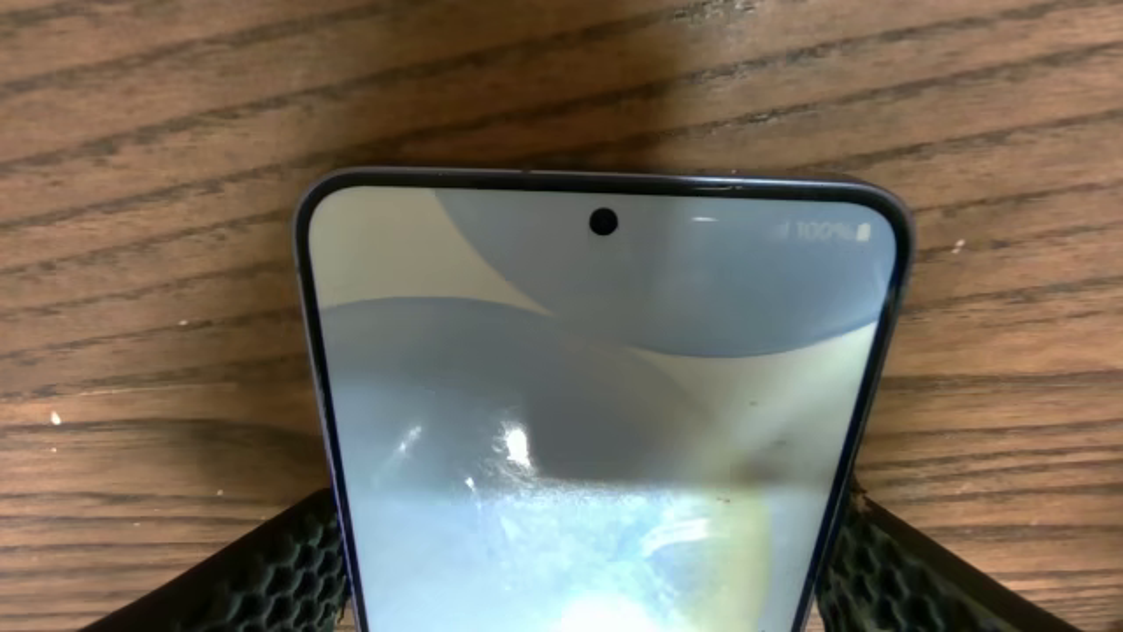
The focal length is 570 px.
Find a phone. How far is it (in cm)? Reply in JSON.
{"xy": [599, 336], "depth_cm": 7.8}
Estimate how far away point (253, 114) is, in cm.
7.1
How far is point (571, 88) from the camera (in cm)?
7.0
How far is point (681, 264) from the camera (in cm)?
7.4
